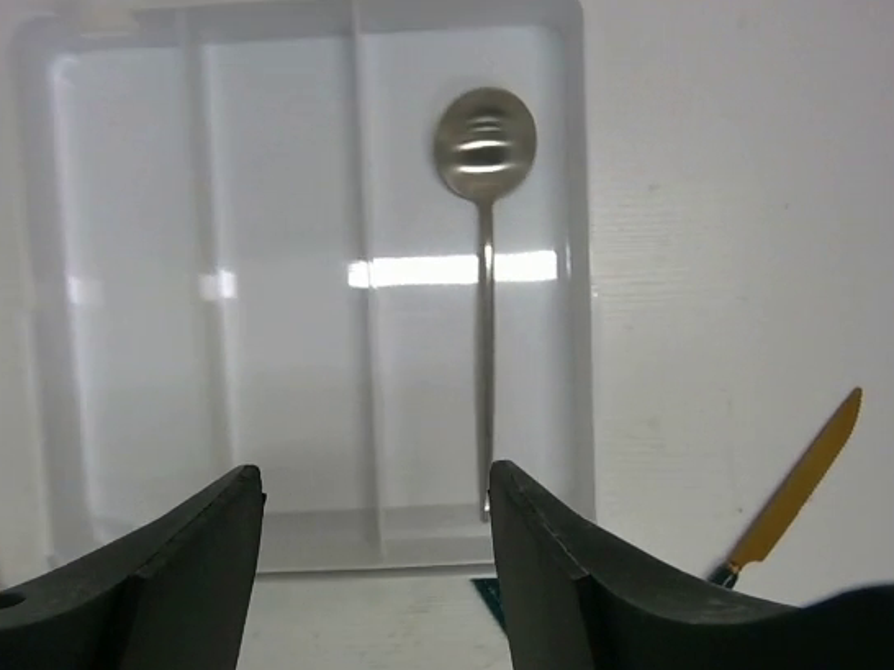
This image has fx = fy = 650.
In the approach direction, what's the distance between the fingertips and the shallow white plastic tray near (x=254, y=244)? 18.7 cm
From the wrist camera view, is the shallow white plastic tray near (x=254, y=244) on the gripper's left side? yep
